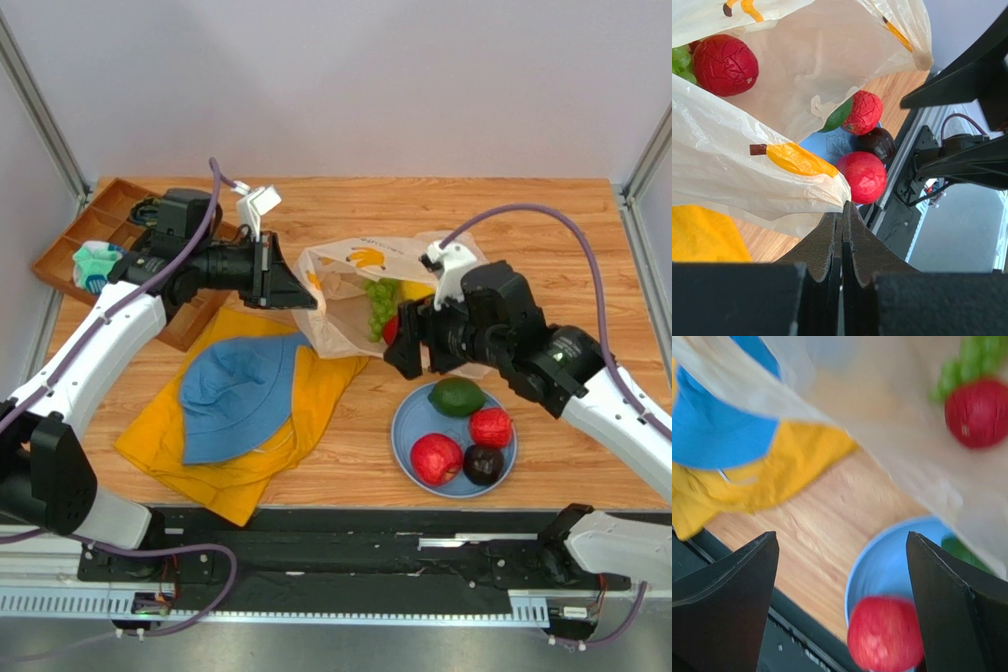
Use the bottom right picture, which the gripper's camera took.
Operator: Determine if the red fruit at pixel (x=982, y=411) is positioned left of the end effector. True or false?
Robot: False.
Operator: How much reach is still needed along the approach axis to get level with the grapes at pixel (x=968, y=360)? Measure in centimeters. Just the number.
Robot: 21.1
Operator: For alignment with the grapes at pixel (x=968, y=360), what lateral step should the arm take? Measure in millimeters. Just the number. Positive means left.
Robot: -123
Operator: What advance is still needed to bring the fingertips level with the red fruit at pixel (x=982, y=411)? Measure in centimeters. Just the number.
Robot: 14.7
